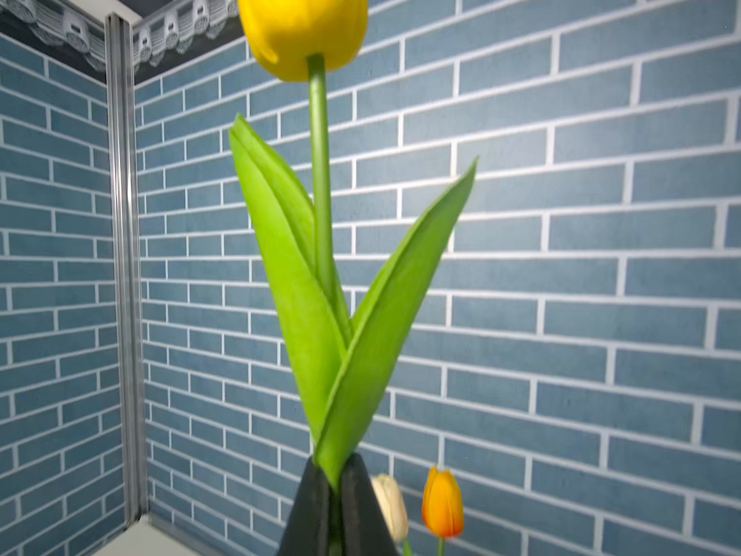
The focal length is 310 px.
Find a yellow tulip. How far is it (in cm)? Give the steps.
Location: (293, 29)
Edge pixels: (248, 41), (362, 41)
Size in the image = 362 - 248 = 114 px
Actual size: about 2.9 cm
Distance = focal length * actual size / size in the image = 310 * 2.9 / 114 = 7.9 cm
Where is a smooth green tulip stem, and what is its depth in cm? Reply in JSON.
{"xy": [315, 62], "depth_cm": 7.8}
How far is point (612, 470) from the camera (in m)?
0.312
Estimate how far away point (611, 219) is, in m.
0.301
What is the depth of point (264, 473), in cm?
53.1
